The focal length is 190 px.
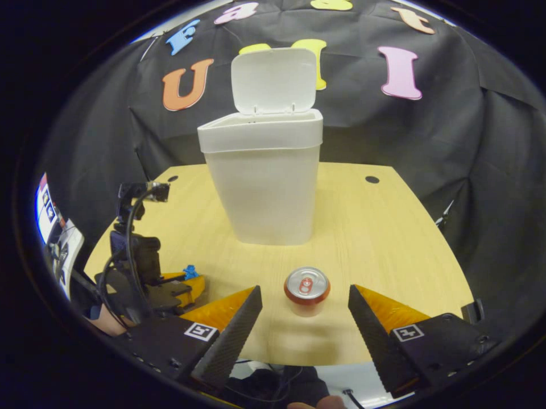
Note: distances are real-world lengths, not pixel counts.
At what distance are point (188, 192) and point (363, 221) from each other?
599 millimetres

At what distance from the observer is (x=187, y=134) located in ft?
2.433

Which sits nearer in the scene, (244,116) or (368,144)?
(244,116)

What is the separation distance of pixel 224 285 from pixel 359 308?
0.293m

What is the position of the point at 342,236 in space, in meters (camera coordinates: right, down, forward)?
(0.161, 0.084, 0.395)

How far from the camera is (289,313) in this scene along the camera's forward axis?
26.2 centimetres

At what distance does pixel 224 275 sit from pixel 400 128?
79.6 centimetres

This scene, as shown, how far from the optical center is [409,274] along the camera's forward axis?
0.269 metres

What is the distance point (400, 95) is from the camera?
40.9 cm

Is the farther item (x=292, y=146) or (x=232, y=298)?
(x=292, y=146)

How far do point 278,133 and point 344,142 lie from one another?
513 millimetres

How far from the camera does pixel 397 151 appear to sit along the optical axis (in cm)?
58.9

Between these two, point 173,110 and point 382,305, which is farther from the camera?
point 173,110

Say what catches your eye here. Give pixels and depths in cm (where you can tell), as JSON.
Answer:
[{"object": "blue paper", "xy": [189, 271]}, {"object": "tall white plastic garbage bin", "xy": [263, 182], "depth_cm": 29.4}, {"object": "red pop can", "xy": [306, 287], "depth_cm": 20.5}]

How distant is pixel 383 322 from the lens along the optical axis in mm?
68

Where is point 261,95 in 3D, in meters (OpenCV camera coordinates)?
(-0.039, -0.281, 0.343)

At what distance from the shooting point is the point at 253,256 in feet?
1.252

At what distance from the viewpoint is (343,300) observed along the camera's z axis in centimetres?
26.4
